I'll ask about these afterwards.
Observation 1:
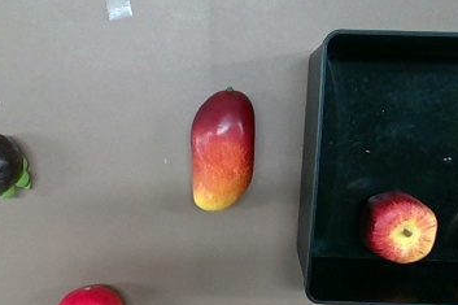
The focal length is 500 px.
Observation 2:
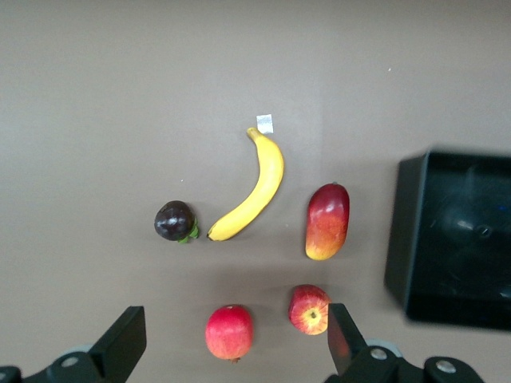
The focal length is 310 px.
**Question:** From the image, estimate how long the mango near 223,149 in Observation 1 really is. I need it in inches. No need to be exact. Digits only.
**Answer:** 5

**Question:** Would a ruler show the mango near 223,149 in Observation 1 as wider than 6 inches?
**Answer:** no

